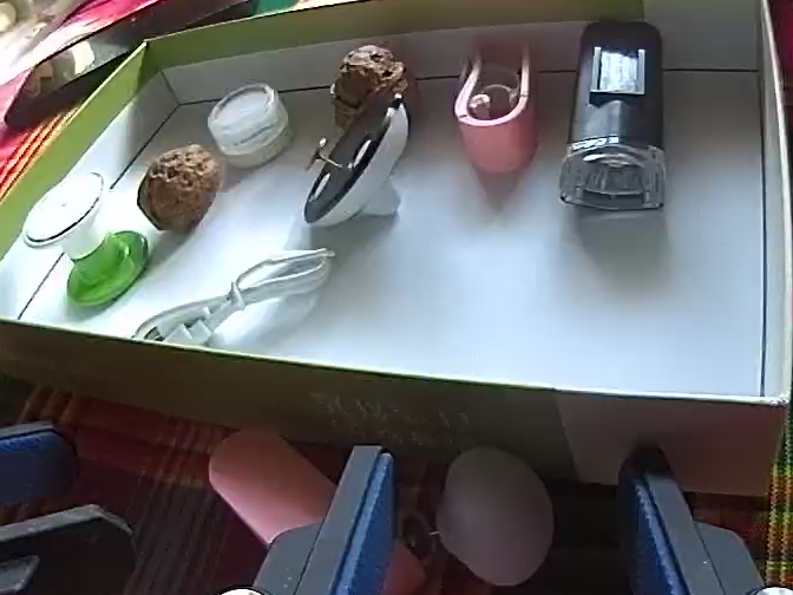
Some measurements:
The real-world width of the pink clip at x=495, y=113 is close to 2.3 centimeters.
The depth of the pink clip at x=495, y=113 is 21.4 centimeters.
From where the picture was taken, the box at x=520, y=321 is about 17.3 centimeters away.
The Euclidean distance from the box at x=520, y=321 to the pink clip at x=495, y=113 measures 7.2 centimeters.
